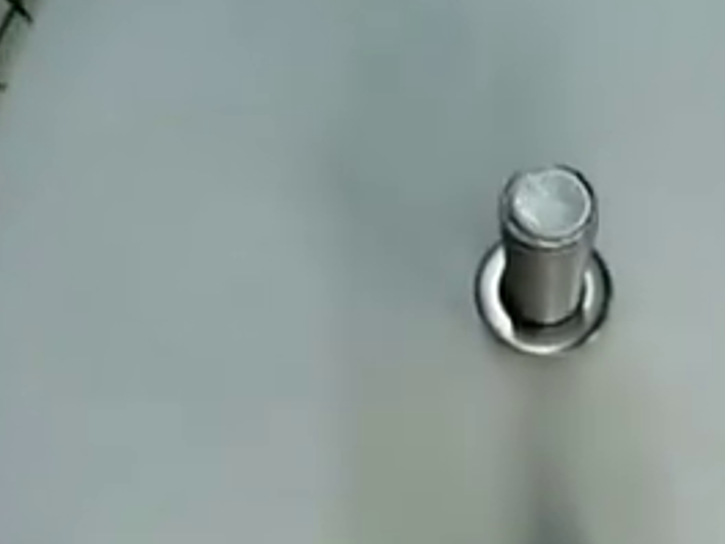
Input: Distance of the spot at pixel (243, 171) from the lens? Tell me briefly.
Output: Roughly 8.3 inches.
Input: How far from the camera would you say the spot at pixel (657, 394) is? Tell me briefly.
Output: Approximately 5.7 inches.
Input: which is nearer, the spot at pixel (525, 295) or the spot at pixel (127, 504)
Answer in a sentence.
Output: The spot at pixel (525, 295) is the nearer one.
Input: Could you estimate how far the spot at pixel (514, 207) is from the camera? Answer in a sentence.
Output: It's 4.2 inches away.
